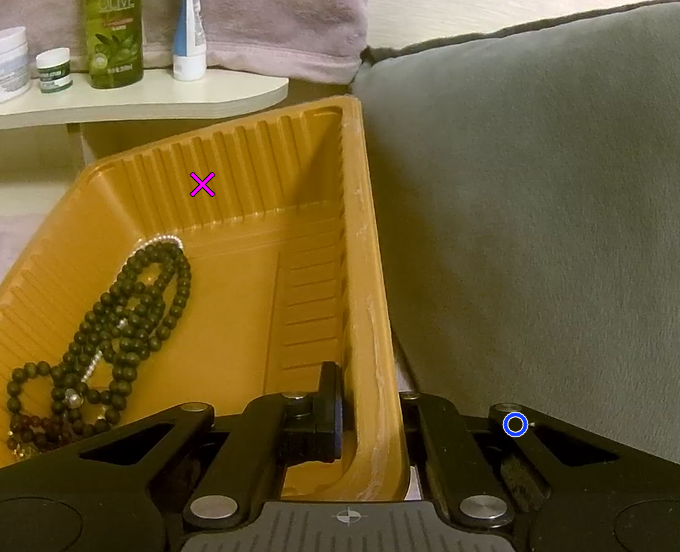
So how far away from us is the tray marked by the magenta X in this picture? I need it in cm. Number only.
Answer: 30.3
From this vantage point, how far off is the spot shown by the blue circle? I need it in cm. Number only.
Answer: 7.6
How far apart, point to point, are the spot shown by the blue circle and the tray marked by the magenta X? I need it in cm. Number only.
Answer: 27.6
